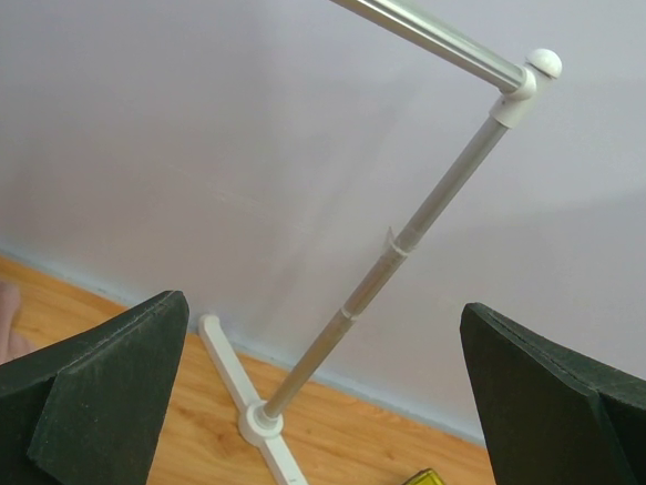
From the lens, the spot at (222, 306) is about 74 cm away.
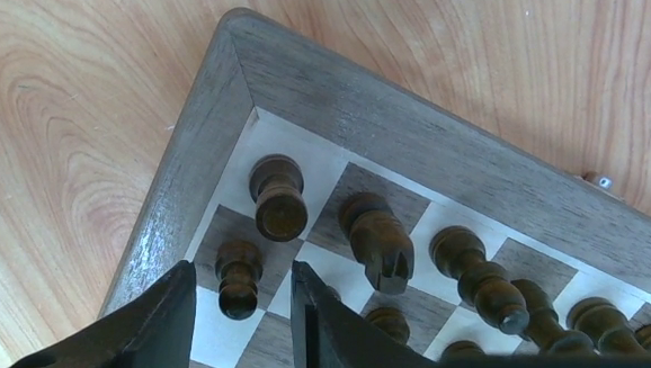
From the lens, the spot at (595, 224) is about 17 cm away.
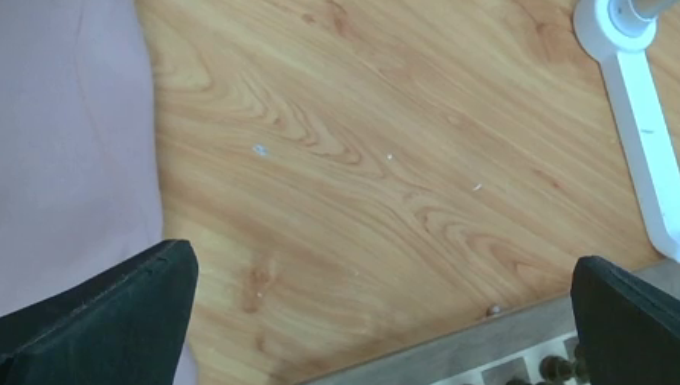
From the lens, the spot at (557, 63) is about 48 cm away.
